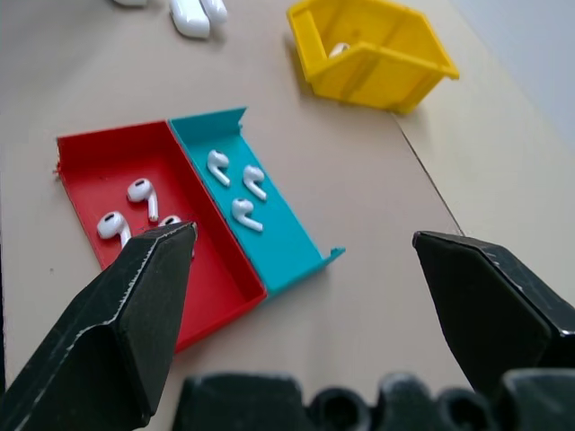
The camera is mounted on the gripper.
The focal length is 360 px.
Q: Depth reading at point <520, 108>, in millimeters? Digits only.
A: 621
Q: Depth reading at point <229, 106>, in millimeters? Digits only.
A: 337
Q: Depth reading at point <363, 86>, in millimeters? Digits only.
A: 395
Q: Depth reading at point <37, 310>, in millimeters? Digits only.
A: 194
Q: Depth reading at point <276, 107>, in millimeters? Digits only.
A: 363
